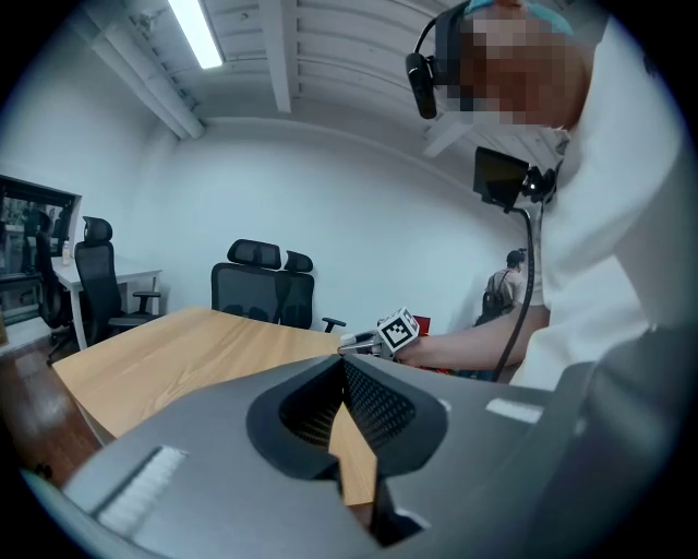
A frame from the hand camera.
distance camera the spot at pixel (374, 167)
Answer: Around 54.1 inches.
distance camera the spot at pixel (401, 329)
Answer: Around 12.4 inches.
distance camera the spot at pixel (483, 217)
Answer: Around 65.4 inches.
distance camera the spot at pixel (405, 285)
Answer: Around 61.5 inches.
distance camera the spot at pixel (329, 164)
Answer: Around 51.4 inches.
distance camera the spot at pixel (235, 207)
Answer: Around 47.6 inches.
